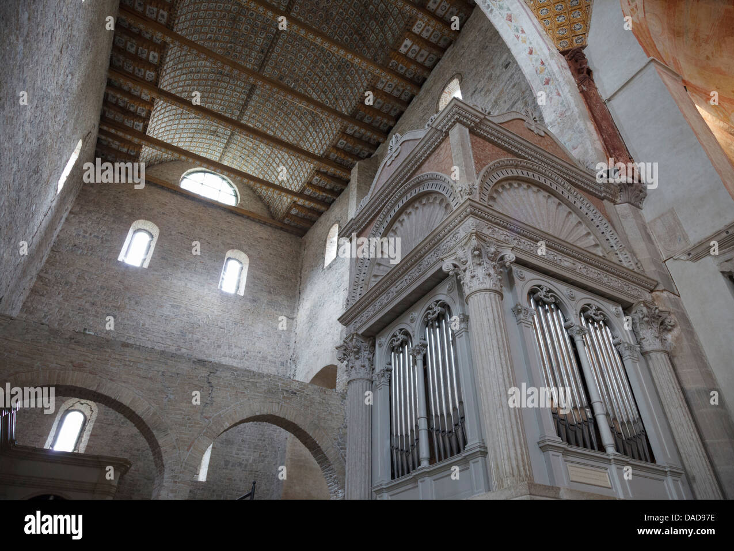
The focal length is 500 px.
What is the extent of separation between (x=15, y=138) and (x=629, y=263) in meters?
8.18

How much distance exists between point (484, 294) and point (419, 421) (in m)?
1.39

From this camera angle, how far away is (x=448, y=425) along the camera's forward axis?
447 centimetres

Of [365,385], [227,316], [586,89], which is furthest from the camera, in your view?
[227,316]

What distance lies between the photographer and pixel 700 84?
8.78 meters

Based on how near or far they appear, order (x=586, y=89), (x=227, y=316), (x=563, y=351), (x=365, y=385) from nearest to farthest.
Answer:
(x=563, y=351) < (x=365, y=385) < (x=586, y=89) < (x=227, y=316)

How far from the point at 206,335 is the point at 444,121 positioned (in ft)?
40.5

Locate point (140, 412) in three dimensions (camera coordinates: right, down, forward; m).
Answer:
(-3.82, 2.30, 8.39)

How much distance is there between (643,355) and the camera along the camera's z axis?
211 inches

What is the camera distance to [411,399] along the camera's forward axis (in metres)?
5.13

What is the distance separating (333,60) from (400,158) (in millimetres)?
9567

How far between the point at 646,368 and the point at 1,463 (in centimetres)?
1088

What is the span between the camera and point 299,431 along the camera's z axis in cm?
1000

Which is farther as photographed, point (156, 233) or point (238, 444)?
point (156, 233)

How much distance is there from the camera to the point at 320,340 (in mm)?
15171

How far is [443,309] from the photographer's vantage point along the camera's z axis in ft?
16.6

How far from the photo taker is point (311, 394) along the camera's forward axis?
34.0 feet

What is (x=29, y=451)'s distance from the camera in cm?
974

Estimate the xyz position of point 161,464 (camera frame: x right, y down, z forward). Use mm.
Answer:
(-3428, 3146, 8315)

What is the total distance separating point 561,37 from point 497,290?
20.5 feet

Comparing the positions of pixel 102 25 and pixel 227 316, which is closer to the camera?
pixel 102 25

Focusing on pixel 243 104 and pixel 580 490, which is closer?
pixel 580 490

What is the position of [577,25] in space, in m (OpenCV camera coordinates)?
(3.60, -4.27, 8.50)
